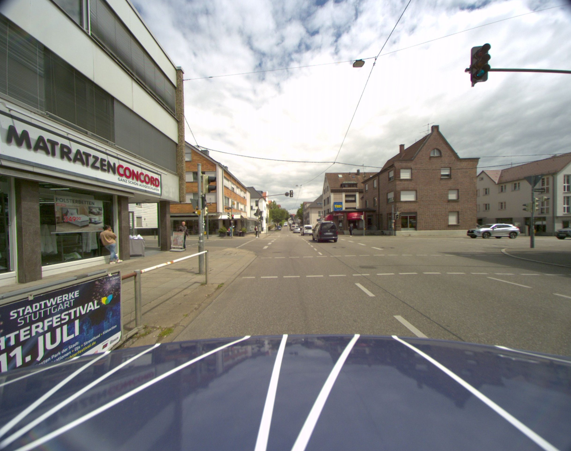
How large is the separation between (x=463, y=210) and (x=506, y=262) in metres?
23.9

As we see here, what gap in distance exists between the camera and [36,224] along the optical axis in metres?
5.86

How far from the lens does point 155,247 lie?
52.7 feet

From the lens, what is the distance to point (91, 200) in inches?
344

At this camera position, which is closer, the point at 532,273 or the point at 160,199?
the point at 532,273

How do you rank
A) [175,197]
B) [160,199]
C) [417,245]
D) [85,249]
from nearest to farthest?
[85,249] → [160,199] → [175,197] → [417,245]

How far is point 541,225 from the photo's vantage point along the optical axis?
28.0 meters

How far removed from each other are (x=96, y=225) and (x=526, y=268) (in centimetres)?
1612

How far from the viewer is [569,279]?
617cm

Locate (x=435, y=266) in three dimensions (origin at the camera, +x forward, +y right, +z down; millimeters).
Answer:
(8211, 5827, 1586)

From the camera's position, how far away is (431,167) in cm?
2804

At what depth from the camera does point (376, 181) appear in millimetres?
34884

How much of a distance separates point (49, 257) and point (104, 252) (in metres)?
1.44

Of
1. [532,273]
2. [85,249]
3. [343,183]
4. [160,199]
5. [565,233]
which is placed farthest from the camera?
[343,183]

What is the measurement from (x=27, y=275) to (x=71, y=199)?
3499 millimetres

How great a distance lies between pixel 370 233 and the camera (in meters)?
33.9

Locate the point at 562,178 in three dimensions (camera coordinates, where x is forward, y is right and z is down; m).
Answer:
(26.27, 34.33, -5.82)

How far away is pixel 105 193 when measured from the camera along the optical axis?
7.78m

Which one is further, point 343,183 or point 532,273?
point 343,183

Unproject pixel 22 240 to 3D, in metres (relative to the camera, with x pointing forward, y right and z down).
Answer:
(5.51, -6.81, 0.39)

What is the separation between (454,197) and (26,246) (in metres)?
37.1

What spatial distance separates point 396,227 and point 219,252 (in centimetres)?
2463

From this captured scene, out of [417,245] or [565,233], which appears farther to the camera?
[565,233]
